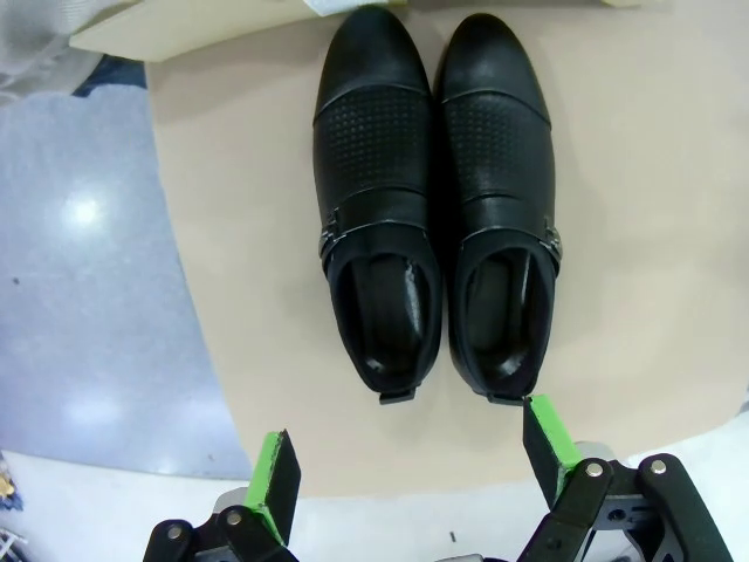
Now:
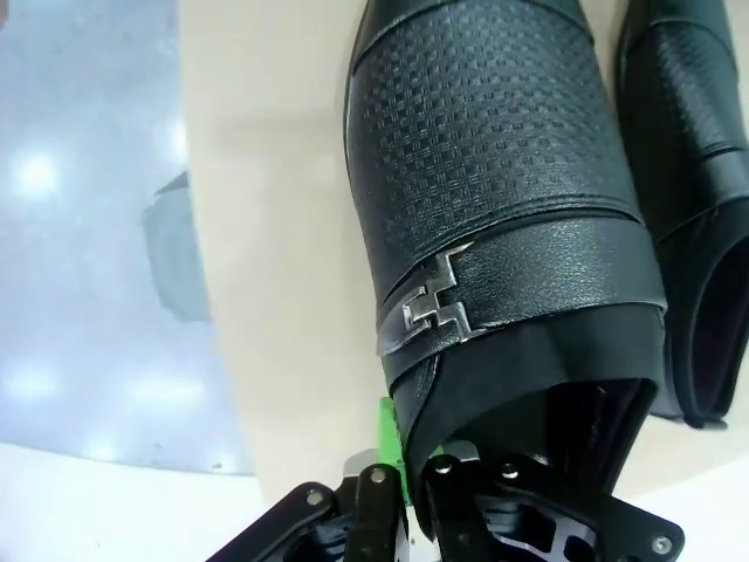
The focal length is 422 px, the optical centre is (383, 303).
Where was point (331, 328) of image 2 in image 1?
[272, 337]
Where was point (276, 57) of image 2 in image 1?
[215, 180]
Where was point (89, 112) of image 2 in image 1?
[128, 168]
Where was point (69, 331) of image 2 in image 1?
[127, 358]
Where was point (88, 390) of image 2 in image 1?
[146, 409]
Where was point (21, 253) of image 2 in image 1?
[78, 292]
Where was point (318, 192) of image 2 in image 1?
[251, 256]
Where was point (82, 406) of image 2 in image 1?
[141, 424]
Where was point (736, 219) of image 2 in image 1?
[476, 246]
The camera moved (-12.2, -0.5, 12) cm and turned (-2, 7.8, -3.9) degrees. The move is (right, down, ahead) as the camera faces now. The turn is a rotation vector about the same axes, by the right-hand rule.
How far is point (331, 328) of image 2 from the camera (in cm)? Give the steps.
In image 1: (272, 337)
Lens distortion: small
Corrected for the turn = (272, 337) rotated by (2, -7.8, 3.9) degrees = (207, 313)
Shift in x = 207 - 331 = -124 px
Pixels from centre = 207 - 383 = -176 px
Depth = (focal length * move right - pixels from centre * move ahead) / shift = (422 * (-12.2) - (-176) * 12) / (-124) = (-5148.4 - (-2112)) / (-124) = -3036.4 / (-124) = 24.5 cm
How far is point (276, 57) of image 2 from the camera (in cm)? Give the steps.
In image 1: (215, 180)
Lens distortion: too large to triangulate
Estimated depth: about 17.5 cm
